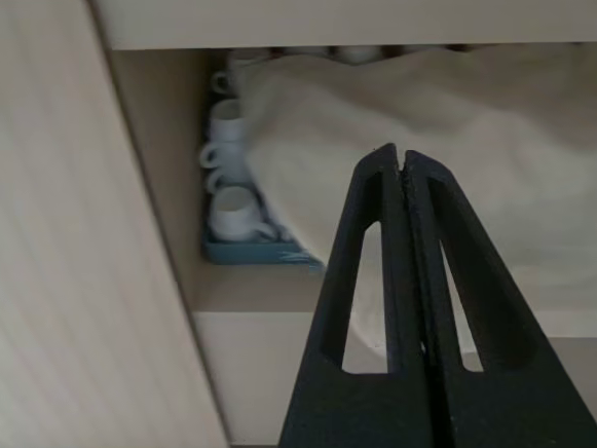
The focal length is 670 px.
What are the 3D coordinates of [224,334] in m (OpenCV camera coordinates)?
(-0.096, 0.146, 0.907)

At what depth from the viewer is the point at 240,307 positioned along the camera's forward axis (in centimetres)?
88.0

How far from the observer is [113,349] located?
91.9 centimetres

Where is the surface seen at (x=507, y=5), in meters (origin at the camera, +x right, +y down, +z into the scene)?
(0.174, -0.182, 0.538)

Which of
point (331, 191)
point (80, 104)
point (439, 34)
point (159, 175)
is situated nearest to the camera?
point (439, 34)

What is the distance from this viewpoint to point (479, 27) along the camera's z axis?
0.555m

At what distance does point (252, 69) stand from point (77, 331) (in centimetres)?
41.3

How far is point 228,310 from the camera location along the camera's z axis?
87.7cm

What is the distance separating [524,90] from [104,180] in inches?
19.67

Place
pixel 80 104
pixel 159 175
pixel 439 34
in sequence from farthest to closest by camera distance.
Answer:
pixel 159 175, pixel 80 104, pixel 439 34

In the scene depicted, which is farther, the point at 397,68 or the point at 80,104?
the point at 397,68

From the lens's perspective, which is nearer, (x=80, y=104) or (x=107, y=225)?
(x=80, y=104)

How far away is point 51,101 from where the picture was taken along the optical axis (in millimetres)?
632

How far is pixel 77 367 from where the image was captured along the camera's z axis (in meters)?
0.959

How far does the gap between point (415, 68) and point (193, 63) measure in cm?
29.1

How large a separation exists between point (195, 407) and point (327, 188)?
0.411 meters

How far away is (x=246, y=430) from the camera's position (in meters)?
1.086

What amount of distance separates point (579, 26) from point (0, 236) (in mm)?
642

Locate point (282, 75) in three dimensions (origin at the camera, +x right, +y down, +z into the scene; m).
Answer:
(-0.019, -0.194, 0.866)

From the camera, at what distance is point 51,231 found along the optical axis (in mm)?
760

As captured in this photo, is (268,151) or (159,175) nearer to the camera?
(159,175)

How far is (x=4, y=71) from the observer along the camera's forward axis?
0.614 m

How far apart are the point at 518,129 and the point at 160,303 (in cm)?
48.2
